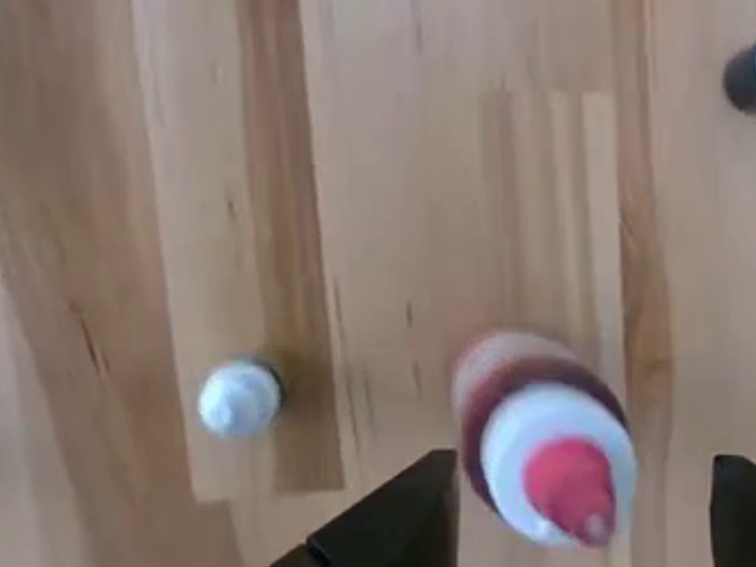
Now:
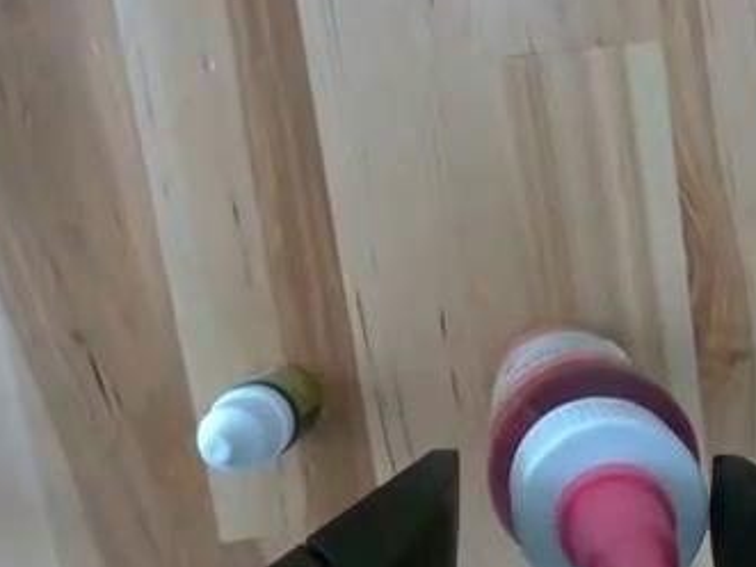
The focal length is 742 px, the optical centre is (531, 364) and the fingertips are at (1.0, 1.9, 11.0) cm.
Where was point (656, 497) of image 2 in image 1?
[609, 460]
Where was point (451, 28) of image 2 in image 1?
[436, 64]
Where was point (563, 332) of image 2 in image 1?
[516, 333]
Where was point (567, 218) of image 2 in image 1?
[524, 235]
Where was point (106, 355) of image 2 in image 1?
[99, 327]
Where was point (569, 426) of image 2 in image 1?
[529, 410]
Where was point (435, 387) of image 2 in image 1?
[399, 372]
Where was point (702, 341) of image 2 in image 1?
[630, 349]
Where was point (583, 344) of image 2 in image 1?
[538, 344]
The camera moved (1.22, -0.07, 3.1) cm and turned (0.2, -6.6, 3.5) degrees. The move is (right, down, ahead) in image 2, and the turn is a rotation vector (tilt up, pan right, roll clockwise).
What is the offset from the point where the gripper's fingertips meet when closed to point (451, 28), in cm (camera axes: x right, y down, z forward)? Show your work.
Match in image 1: (436, 64)
Lens distortion: small
With the camera's turn undone = (436, 64) rotated by (-0.2, 6.6, -3.5) degrees = (504, 74)
Parallax in x = 504 - 451 = 53 px
Pixels from centre = 504 - 531 = -27 px
Depth = (focal length * move right - pixels from centre * move ahead) / parallax = (742 * 1.22 - (-27) * 3.1) / 53 = (905.24 - (-83.7)) / 53 = 988.94 / 53 = 18.7 cm
Right of the camera = (x - centre x) * depth / focal length = (451 - 531) * 18.7 / 742 = -2.0 cm
Down from the camera = (y - centre y) * depth / focal length = (28 - 364) * 18.7 / 742 = -8.5 cm
Offset = (right, down, depth) - fingertips = (-2.0, -8.5, 18.7) - (1.0, 1.9, 11.0) = (-3.0, -10.4, 7.7) cm
If I closed now, would that point be between the fingertips? no
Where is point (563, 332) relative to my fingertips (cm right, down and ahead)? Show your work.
Match in image 1: (516, 333)
Lens distortion: small
With the camera's turn undone = (516, 333) rotated by (-0.2, 6.6, -3.5) degrees = (600, 334)
Parallax in x = 600 - 563 = 37 px
Pixels from centre = 600 - 531 = 69 px
Depth = (focal length * move right - pixels from centre * move ahead) / parallax = (742 * 1.22 - 69 * 3.1) / 37 = (905.24 - 213.9) / 37 = 691.34 / 37 = 18.7 cm
Right of the camera = (x - centre x) * depth / focal length = (563 - 531) * 18.7 / 742 = 0.8 cm
Down from the camera = (y - centre y) * depth / focal length = (332 - 364) * 18.7 / 742 = -0.8 cm
Offset = (right, down, depth) - fingertips = (0.8, -0.8, 18.7) - (1.0, 1.9, 11.0) = (-0.2, -2.7, 7.7) cm
If I closed now, would that point be between the fingertips? no
